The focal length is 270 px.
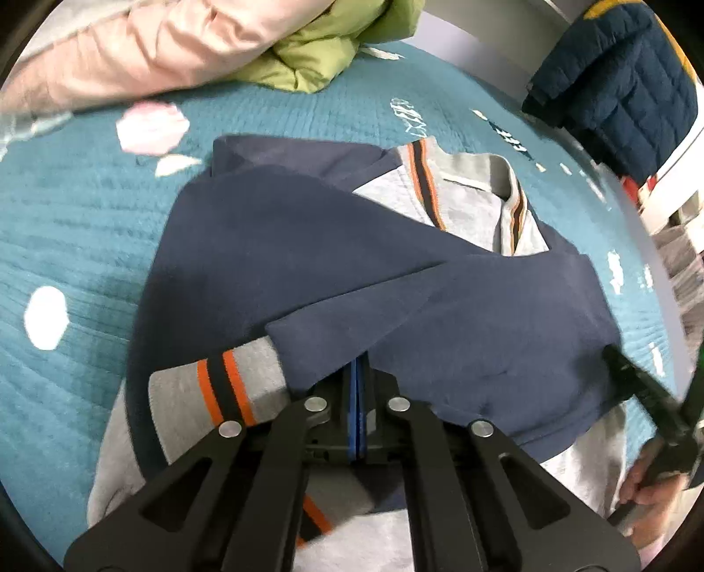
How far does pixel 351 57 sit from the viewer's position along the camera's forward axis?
28.3cm

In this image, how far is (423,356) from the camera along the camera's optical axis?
0.123 meters

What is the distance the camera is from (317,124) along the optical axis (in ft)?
0.661

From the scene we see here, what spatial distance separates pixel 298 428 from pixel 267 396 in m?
0.026

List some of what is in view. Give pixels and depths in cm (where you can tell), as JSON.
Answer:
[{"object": "striped cuff", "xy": [220, 392], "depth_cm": 8.2}, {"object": "pink garment", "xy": [145, 49]}, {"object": "bed", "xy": [79, 229]}, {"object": "green jacket", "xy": [317, 57], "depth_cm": 20.9}, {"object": "sweater", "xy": [308, 247], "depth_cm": 13.5}, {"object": "dark blue quilted jacket", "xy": [625, 84]}]

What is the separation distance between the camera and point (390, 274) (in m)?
0.142

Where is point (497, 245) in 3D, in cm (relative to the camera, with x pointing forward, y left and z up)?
(19.3, -11.8, 3.1)

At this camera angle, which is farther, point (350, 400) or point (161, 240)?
point (161, 240)

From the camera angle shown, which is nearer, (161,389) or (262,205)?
(161,389)

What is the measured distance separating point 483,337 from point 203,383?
0.459ft

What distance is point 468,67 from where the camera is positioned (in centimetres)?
55.6

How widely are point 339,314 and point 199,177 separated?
11.7cm

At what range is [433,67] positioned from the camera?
45.9 cm

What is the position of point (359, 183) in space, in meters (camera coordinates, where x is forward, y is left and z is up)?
(0.165, -0.005, 0.064)

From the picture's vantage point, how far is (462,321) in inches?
5.36

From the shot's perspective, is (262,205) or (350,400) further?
(262,205)

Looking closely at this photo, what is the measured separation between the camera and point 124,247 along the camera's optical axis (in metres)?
0.107
